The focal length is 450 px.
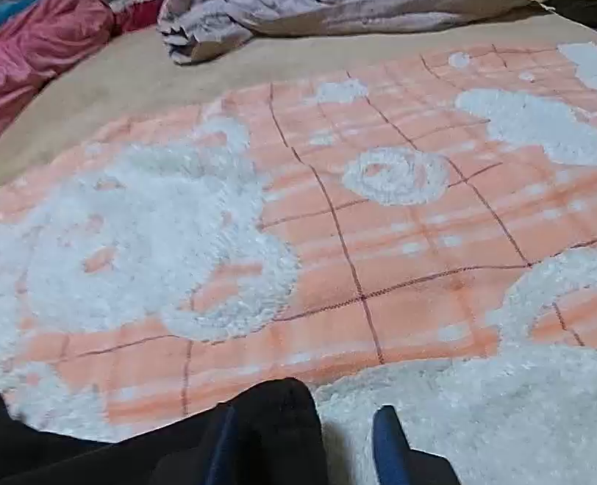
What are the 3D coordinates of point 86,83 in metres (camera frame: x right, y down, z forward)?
(-0.434, -0.343, 0.824)

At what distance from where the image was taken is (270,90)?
1.430ft

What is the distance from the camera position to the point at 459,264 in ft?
0.637

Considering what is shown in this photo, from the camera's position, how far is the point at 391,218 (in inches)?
9.08

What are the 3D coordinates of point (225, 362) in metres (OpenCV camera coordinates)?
(-0.031, 0.049, 0.181)

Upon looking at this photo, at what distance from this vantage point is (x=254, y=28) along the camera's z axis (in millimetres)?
648

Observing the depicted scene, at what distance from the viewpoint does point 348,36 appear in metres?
0.575

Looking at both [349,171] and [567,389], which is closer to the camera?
[567,389]

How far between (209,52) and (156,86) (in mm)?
99

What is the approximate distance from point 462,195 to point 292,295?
0.109 meters

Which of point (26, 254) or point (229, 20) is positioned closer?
point (26, 254)

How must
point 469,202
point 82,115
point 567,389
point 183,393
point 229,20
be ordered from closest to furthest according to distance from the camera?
1. point 567,389
2. point 183,393
3. point 469,202
4. point 82,115
5. point 229,20

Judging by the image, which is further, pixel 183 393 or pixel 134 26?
pixel 134 26

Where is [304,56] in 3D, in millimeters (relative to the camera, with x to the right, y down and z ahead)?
(7, -231, 526)

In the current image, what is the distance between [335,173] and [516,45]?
33.1cm

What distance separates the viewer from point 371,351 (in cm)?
16.8

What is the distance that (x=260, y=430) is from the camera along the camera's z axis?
0.128 metres

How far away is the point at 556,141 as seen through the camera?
26.1 cm

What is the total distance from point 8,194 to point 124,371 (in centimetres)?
36.4

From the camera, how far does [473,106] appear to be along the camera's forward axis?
32.2 cm

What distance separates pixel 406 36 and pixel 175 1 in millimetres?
535

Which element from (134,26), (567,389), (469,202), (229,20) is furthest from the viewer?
(134,26)

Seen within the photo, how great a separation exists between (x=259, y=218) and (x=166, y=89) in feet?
1.303
